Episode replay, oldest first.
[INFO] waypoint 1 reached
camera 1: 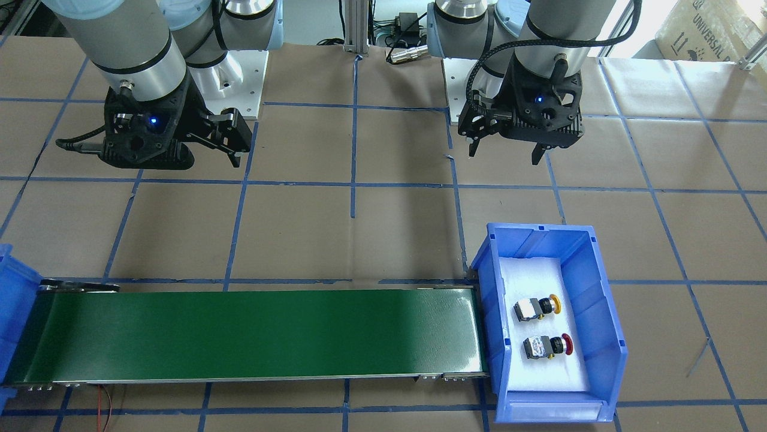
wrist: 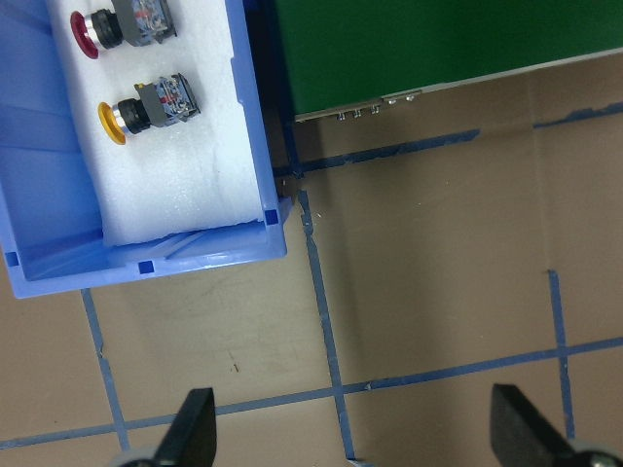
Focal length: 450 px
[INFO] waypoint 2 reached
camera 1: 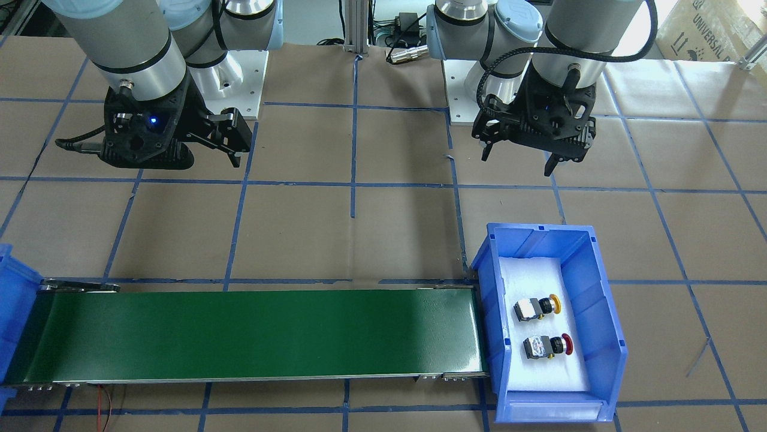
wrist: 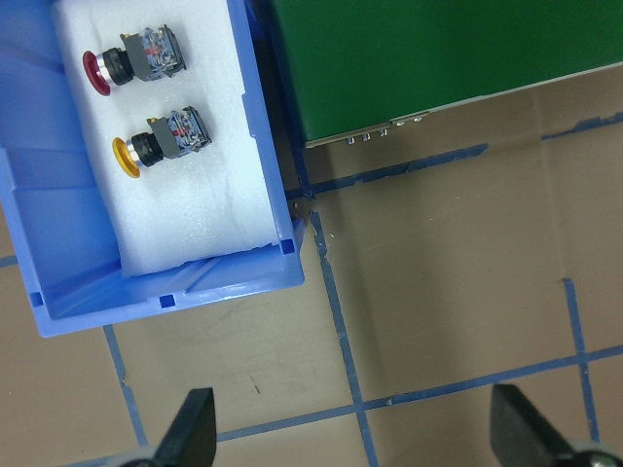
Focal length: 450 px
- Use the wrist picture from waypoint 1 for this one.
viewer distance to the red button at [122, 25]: 380 millimeters
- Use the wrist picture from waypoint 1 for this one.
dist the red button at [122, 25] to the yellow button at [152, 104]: 68 millimeters
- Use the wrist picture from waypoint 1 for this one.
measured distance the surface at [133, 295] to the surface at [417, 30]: 371 millimeters
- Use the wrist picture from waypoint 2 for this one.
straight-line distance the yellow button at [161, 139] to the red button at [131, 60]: 70 millimeters
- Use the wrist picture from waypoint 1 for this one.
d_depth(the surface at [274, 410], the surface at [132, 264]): 162 millimeters
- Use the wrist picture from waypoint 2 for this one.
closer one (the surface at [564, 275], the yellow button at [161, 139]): The yellow button at [161, 139]
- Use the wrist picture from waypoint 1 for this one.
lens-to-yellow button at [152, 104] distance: 391 millimeters
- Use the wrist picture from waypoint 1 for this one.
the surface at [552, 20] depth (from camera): 365 millimeters
